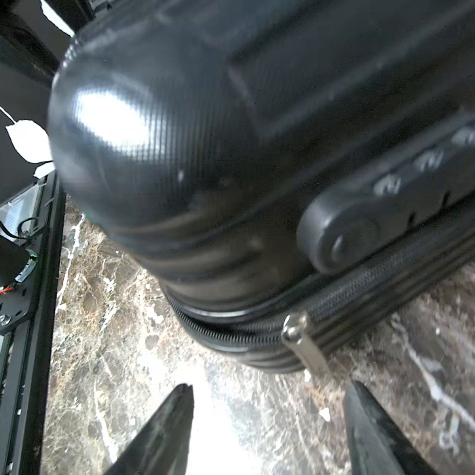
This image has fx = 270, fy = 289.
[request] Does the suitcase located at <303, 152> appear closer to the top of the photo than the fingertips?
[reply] Yes.
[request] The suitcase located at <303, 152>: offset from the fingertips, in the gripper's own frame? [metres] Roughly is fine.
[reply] Right by 0.01 metres; up by 0.07 metres; forward by 0.02 metres.
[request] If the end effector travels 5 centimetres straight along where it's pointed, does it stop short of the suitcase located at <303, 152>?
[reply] No.
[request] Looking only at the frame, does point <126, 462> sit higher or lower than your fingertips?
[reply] Lower.
